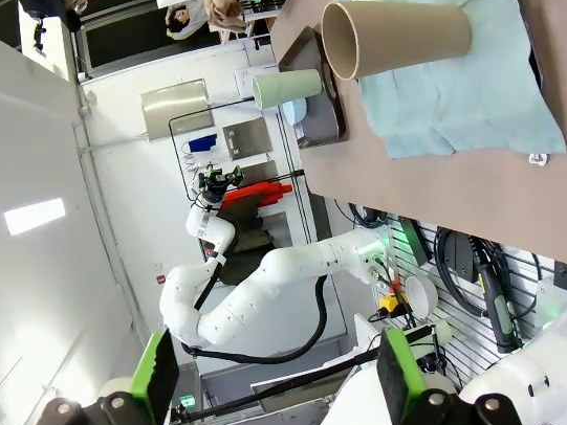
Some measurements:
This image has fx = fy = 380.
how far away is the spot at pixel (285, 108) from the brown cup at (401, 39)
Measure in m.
approx. 0.75 m

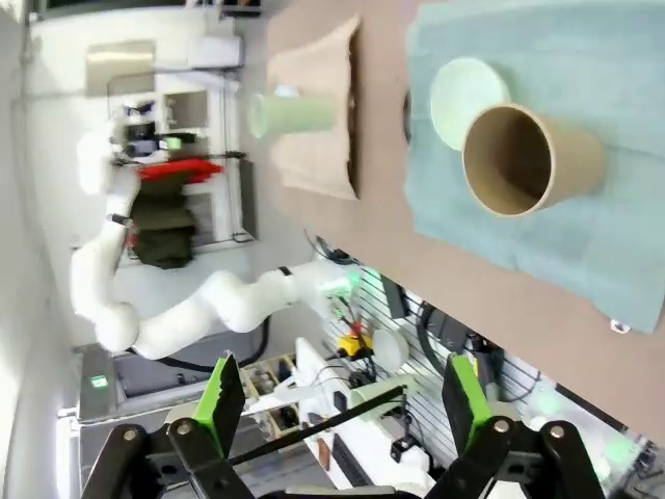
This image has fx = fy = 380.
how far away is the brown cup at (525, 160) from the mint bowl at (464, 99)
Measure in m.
approx. 0.12 m

